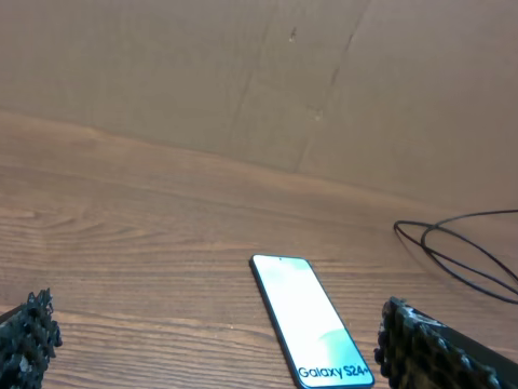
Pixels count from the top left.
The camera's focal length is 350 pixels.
(1) Advance the TCP 70 millimeters along its approach direction: would it remain short of the phone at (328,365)?
Solution: Yes.
(2) In the gripper frame, what is the left/right and up/down move toward the phone? No need to be exact.
Solution: Right: 94 millimeters, down: 191 millimeters.
